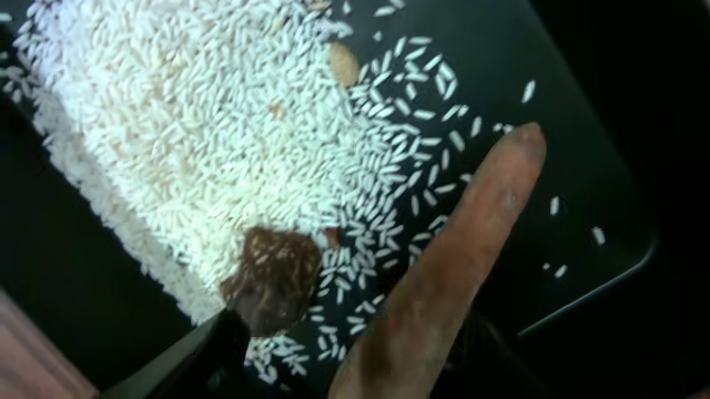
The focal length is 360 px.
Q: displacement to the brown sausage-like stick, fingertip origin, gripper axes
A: Right 0.4 inches, down 0.7 inches and forward 0.1 inches
